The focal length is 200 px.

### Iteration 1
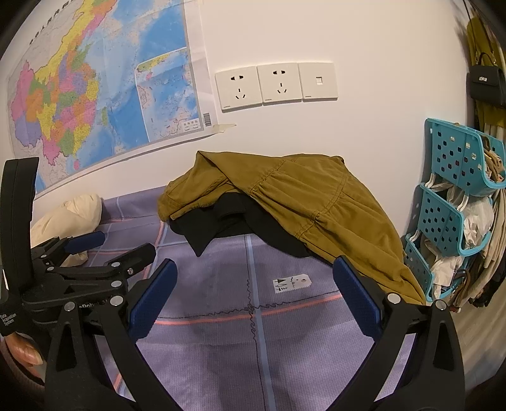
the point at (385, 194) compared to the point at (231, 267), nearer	the point at (231, 267)

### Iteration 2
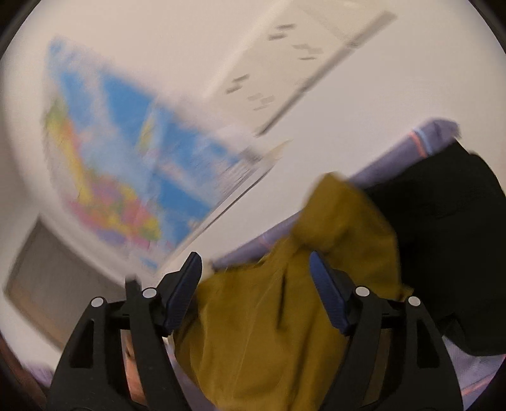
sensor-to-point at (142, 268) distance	79.8 cm

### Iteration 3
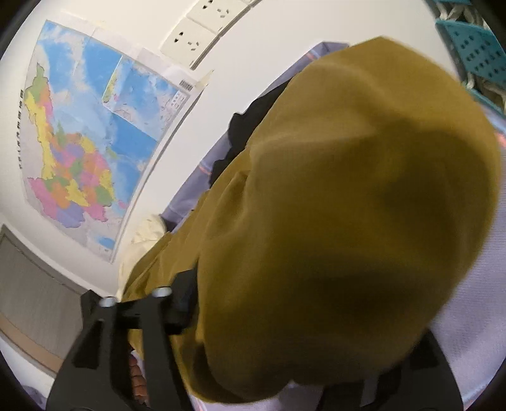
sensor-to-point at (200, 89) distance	32.5 cm
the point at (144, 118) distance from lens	34.2 cm
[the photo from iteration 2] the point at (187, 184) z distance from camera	35.9 cm
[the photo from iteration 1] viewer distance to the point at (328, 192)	28.0 cm
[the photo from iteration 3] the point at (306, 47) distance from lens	27.8 cm
